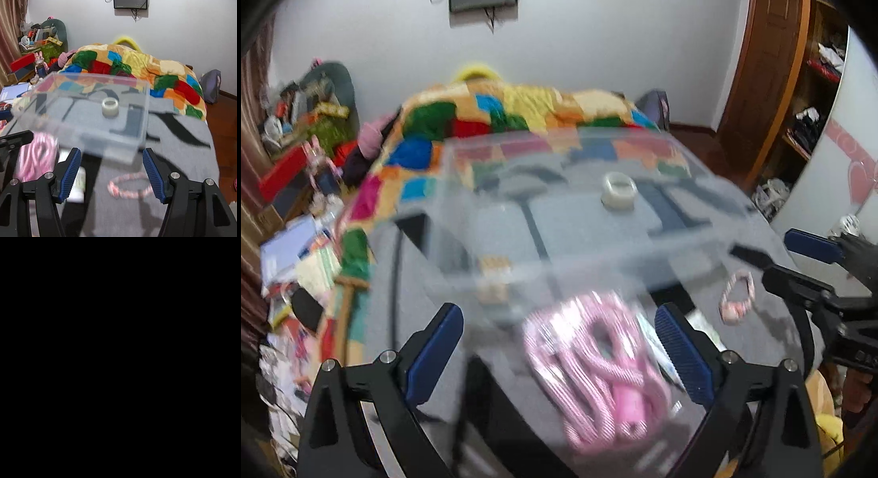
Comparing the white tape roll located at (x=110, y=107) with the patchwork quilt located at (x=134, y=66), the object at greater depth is the patchwork quilt.
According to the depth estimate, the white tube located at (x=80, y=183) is 15.3 cm from the camera.
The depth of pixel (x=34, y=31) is 122.1 cm.
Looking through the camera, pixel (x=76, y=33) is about 141.9 cm away.
